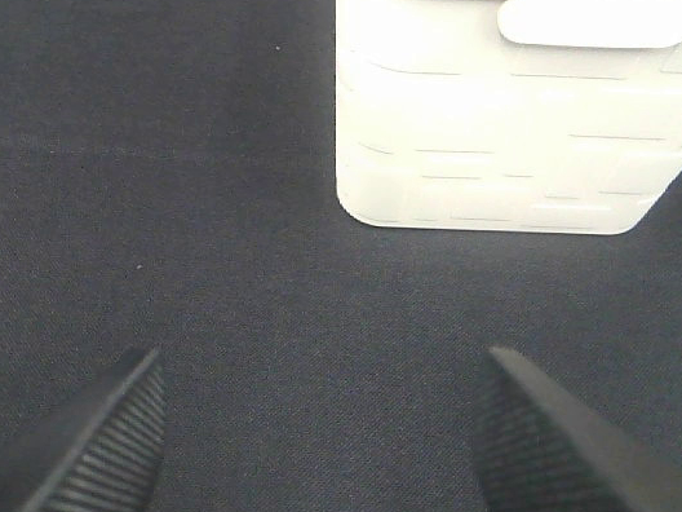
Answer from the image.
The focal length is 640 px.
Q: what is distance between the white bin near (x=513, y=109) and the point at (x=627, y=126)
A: ~5.5 centimetres
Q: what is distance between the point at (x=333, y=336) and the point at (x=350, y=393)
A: ~3.2 centimetres
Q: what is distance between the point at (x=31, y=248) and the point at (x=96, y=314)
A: ~6.1 centimetres
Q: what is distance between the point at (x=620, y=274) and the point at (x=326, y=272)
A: ~16.4 centimetres
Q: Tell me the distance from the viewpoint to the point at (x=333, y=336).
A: ~33.7 centimetres
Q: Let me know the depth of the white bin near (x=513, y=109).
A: ~28.9 centimetres
